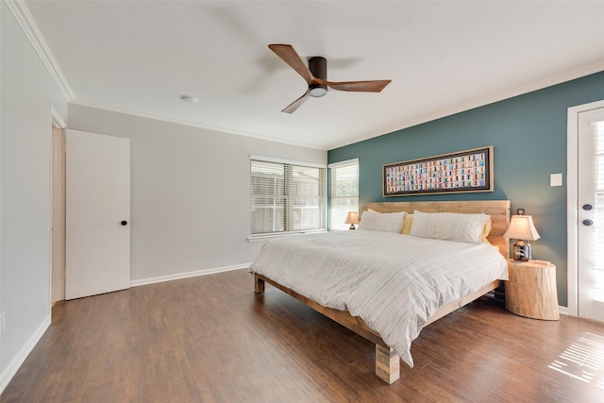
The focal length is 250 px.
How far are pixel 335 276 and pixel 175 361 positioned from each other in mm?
1320

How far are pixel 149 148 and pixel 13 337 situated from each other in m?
2.58

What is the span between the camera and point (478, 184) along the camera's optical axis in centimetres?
320

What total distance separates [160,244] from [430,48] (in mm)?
4016

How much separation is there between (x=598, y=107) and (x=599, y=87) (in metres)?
0.19

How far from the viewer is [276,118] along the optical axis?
375cm

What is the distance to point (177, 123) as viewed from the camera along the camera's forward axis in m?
3.82

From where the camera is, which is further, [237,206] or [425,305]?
[237,206]

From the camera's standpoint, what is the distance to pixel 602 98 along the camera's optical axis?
2361 mm

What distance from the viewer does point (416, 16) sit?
1.75 meters

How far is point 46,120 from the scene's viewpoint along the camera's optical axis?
2256mm

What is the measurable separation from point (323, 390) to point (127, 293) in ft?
9.36

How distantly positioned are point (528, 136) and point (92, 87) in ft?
16.1

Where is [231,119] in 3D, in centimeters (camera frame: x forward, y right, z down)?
(381, -107, -125)

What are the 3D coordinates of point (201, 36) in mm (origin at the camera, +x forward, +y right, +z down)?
(1944, -781, -1283)

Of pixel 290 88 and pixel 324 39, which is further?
pixel 290 88

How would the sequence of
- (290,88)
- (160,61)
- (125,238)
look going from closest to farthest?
(160,61)
(290,88)
(125,238)

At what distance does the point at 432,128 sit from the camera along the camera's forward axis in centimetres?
372

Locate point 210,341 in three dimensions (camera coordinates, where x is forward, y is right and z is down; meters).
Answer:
(2.04, -0.74, 1.14)

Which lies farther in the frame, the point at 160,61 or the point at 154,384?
the point at 160,61

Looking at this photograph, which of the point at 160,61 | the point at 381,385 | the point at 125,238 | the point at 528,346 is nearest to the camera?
the point at 381,385

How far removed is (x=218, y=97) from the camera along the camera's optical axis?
9.96 feet

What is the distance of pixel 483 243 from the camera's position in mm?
2742
